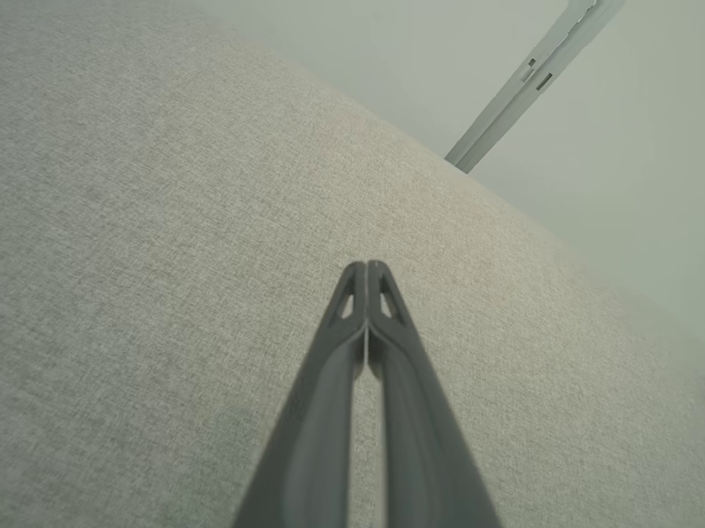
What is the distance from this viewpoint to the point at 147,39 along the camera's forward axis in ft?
0.919

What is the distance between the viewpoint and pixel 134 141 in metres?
0.205

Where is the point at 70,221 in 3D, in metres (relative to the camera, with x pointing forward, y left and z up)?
(0.162, 0.130, 0.020)

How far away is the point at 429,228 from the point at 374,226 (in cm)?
6.1

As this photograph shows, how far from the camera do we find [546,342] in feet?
0.926

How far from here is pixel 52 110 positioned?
0.630 ft

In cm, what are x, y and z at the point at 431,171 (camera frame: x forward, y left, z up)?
(38.7, -8.8, 10.3)

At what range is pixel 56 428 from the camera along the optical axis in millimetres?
124

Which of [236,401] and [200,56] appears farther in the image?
[200,56]

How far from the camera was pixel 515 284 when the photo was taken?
312 mm

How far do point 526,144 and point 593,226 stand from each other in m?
0.275

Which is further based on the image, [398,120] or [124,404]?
[398,120]

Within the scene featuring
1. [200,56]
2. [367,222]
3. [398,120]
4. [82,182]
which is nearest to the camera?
[82,182]

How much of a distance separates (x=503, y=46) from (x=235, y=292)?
0.678m

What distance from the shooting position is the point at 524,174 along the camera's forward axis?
30.42 inches

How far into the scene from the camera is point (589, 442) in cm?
24.1

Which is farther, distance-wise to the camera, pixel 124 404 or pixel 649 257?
pixel 649 257

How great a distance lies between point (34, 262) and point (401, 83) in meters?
0.689

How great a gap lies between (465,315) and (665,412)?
23.7 centimetres

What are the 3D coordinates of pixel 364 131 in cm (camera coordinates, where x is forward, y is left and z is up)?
(36.4, -1.4, 13.9)

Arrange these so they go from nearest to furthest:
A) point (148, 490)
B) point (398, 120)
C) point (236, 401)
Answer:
point (148, 490) < point (236, 401) < point (398, 120)

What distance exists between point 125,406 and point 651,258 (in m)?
1.083

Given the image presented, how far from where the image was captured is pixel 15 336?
0.131 m
